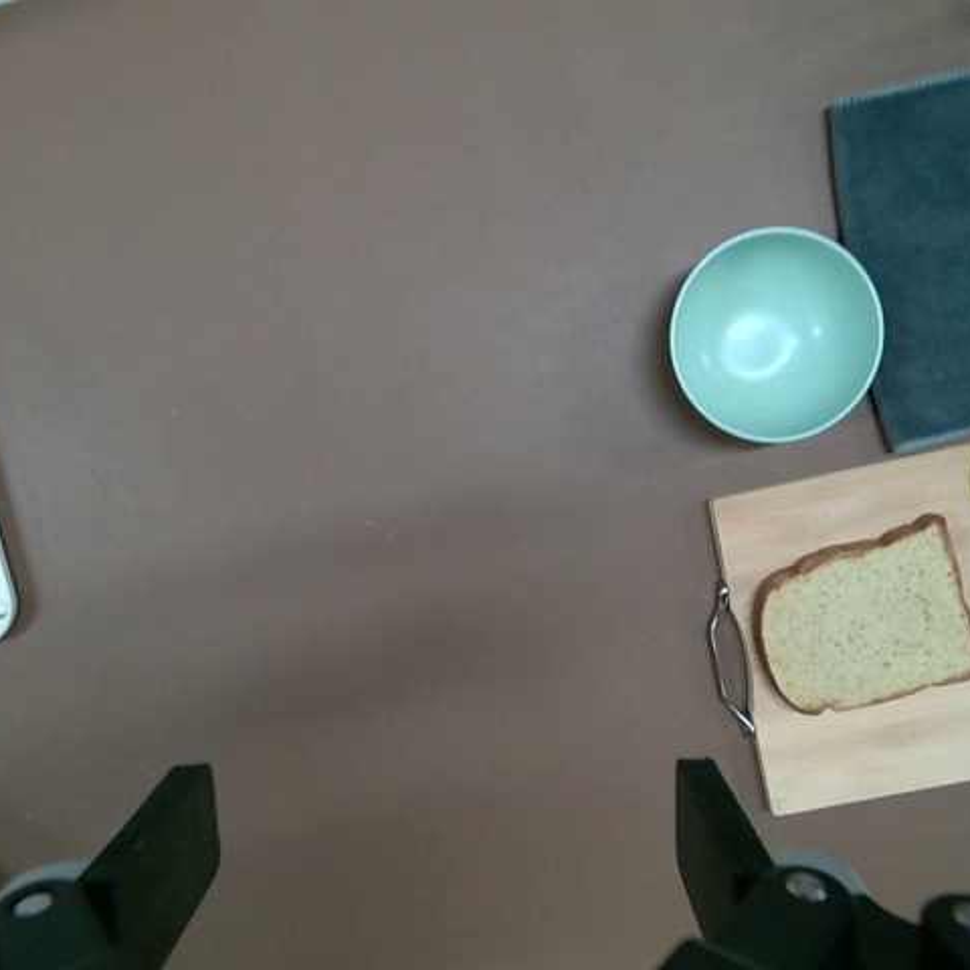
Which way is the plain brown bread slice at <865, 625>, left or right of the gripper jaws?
Right
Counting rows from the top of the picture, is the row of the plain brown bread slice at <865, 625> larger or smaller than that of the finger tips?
Smaller
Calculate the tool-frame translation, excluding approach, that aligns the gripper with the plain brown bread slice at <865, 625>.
Right by 262 millimetres, down by 75 millimetres
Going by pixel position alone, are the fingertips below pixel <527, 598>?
Yes
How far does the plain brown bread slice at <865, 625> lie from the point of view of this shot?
527 millimetres
